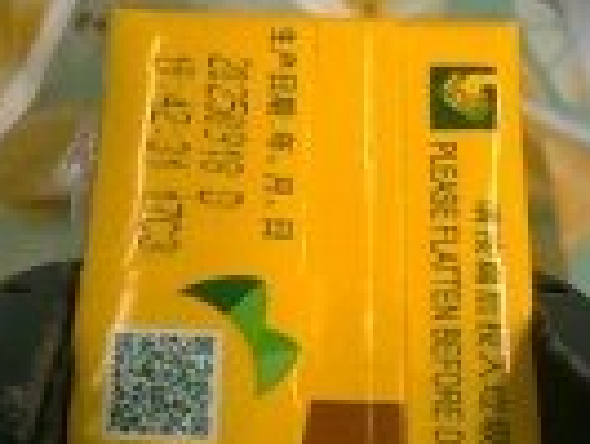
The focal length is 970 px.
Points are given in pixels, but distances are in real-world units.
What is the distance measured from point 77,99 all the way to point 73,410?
182mm

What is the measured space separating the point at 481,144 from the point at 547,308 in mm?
17

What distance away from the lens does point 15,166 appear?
25.9cm

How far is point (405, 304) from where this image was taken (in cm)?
9.0

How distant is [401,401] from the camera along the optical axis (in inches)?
3.39

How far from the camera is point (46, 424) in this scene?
3.03 inches

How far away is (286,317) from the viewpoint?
0.088m

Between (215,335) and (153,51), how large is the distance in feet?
0.100

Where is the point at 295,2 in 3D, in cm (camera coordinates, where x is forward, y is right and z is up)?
(24.3, -0.1, 5.4)

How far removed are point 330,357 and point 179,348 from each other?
0.014m

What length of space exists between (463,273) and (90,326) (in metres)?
0.035

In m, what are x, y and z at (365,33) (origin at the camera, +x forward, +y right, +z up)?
(0.101, 0.007, 0.019)

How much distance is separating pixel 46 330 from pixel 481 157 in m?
0.045

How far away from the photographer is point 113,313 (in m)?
0.087

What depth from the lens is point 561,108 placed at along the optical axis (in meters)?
0.259

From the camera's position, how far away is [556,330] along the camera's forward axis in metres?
0.088

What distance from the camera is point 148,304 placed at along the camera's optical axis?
0.088 m

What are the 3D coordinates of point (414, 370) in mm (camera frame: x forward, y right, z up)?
(88, 10, -13)
